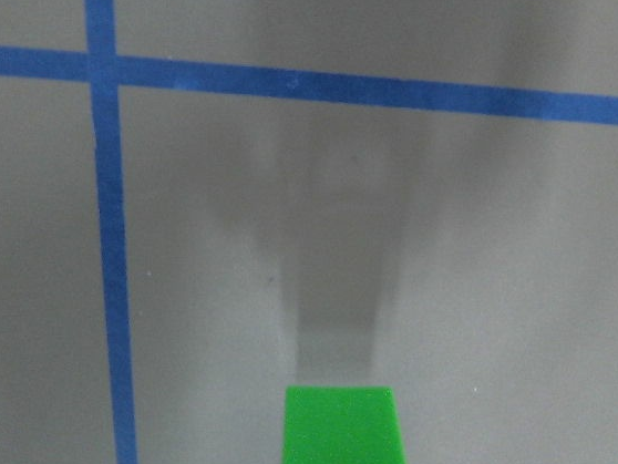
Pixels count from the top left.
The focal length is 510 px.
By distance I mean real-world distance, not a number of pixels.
Give an estimate of the distance between the spot at pixel <416, 372> and the spot at pixel <463, 154>. It comes to 9.9 cm.
Check which of the spot at pixel <460, 69> and the spot at pixel <82, 437> is farther from the camera. It's the spot at pixel <82, 437>.
does the camera sit more than 50 cm from the spot at pixel <416, 372>
Yes or no? No.
Camera-to-spot at pixel <463, 154> range? The depth is 19.8 cm.
Order the spot at pixel <337, 79> and the spot at pixel <256, 395> by distance to the camera: which is closest? The spot at pixel <337, 79>, it seems.
Tell me the distance from the camera to the spot at pixel <160, 82>. The spot at pixel <160, 82> sits about 18.5 cm away.
Estimate the true distance between the spot at pixel <256, 395> and the spot at pixel <160, 82>. Just about 14.1 cm.
Give an estimate of the distance between the spot at pixel <82, 437> and the spot at pixel <460, 69>. I'd say 22.9 cm.
